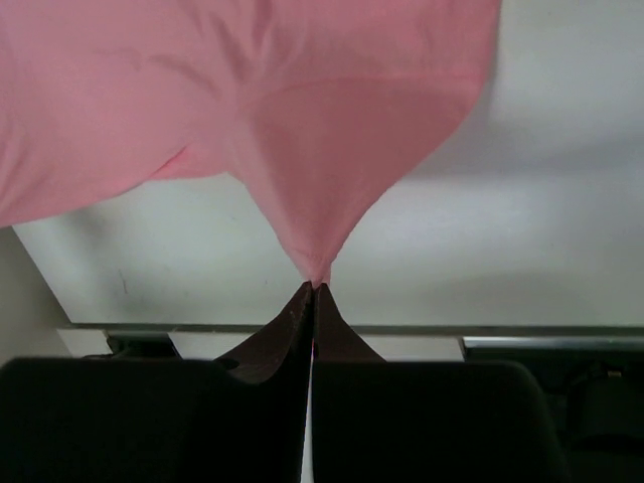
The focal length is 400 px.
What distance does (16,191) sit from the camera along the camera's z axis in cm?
47.2

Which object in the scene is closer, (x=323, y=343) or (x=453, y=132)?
(x=323, y=343)

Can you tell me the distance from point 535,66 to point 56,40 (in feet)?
1.450

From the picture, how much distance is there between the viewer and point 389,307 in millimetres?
347

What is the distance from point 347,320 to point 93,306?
51.4 centimetres

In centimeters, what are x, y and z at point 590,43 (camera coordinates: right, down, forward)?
(13.5, -10.1, 20.3)

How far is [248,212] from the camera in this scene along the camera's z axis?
38.1 centimetres

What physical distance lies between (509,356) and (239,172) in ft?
0.864

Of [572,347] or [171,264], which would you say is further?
[171,264]

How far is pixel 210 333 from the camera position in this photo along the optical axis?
50.2 cm

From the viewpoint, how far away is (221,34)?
0.294 meters

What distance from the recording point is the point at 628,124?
0.210 metres

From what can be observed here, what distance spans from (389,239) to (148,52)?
26.4 centimetres

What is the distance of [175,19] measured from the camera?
0.313 metres

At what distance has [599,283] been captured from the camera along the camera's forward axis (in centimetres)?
25.3

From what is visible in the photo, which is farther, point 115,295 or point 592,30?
point 115,295

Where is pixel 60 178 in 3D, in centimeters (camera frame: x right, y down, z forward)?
(-31.9, -7.1, 46.1)
